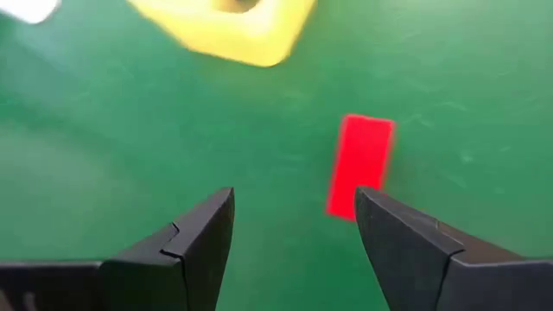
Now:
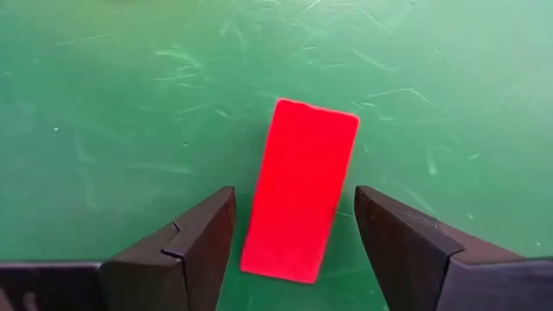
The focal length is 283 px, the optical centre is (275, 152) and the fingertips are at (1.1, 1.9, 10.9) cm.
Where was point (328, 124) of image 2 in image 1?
[375, 127]
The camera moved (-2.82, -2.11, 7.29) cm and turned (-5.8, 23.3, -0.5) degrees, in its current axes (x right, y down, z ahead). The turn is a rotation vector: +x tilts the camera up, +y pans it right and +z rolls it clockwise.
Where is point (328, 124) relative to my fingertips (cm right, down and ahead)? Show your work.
Match in image 1: (375, 127)
Lens distortion: small
With the camera's turn undone = (375, 127) rotated by (5.8, -23.3, 0.5) degrees = (257, 100)
Disparity in x = 257 - 328 = -71 px
Pixels from centre = 257 - 275 = -18 px
Depth = (focal length * move right - pixels from centre * move ahead) / disparity = (283 * (-2.82) - (-18) * 7.29) / (-71) = (-798.06 - (-131.22)) / (-71) = -666.84 / (-71) = 9.4 cm
Right of the camera = (x - centre x) * depth / focal length = (328 - 275) * 9.4 / 283 = 1.8 cm
Down from the camera = (y - centre y) * depth / focal length = (124 - 152) * 9.4 / 283 = -0.9 cm
From the fingertips = (right, down, depth) - fingertips = (1.8, -0.9, 9.4) - (1.1, 1.9, 10.9) = (0.7, -2.8, -1.5) cm
Between the fingers? no
